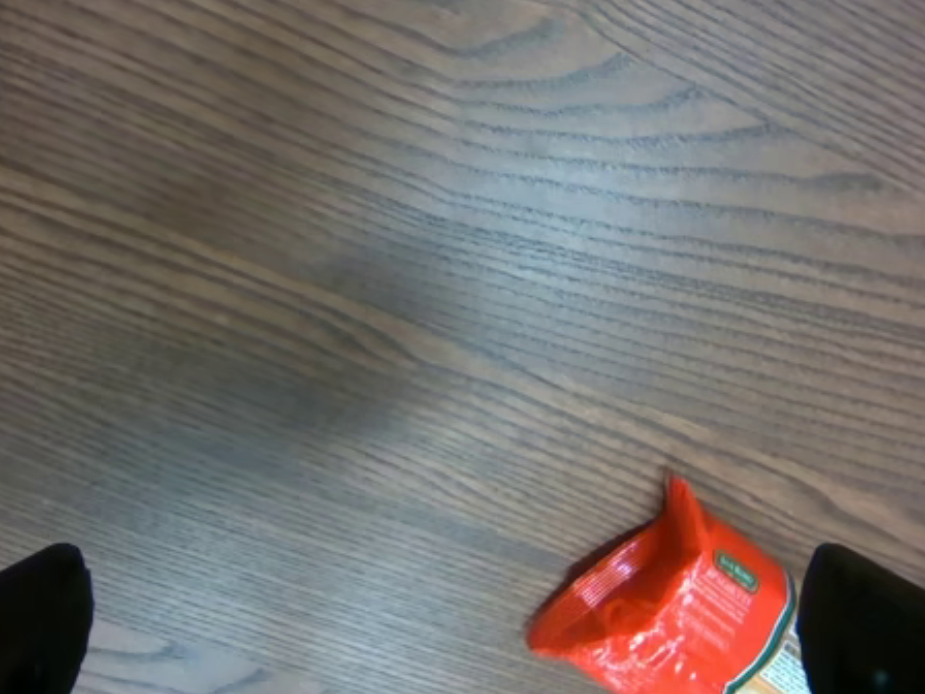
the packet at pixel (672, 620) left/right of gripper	right
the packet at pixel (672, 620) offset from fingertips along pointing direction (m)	0.120
